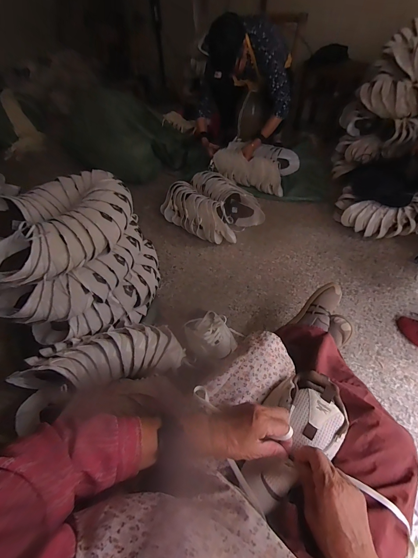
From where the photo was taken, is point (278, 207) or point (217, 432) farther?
point (278, 207)

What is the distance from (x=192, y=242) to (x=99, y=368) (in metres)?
0.725

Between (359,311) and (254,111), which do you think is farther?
(254,111)

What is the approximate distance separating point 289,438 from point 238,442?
0.075m

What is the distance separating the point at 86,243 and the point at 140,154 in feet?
3.581

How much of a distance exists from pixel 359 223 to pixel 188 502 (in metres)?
1.326

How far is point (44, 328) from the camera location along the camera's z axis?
2.967 feet

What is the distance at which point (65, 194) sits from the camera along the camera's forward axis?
816 mm

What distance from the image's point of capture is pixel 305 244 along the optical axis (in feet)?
4.259

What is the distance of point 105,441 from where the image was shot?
33.7 cm

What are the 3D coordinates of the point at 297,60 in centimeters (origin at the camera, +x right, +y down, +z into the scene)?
(60.2, -148.5, 186.1)

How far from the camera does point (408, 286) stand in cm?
112.7

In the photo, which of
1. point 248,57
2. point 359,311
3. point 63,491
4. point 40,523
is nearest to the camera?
point 40,523

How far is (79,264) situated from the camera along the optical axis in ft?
2.434

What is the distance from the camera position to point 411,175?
1.350m

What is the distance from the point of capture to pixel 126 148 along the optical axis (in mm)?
1560

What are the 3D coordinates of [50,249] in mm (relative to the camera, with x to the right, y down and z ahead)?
(-395, -74, 681)

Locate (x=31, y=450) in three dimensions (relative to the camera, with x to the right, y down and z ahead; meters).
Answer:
(-0.194, 0.186, 0.298)

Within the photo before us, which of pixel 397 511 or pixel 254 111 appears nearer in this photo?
pixel 397 511

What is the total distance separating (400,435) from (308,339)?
339mm

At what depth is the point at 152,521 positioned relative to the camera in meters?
0.273

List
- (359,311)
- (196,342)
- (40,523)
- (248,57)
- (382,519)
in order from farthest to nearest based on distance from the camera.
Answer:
1. (248,57)
2. (359,311)
3. (196,342)
4. (382,519)
5. (40,523)

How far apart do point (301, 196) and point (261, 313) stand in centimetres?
81.4
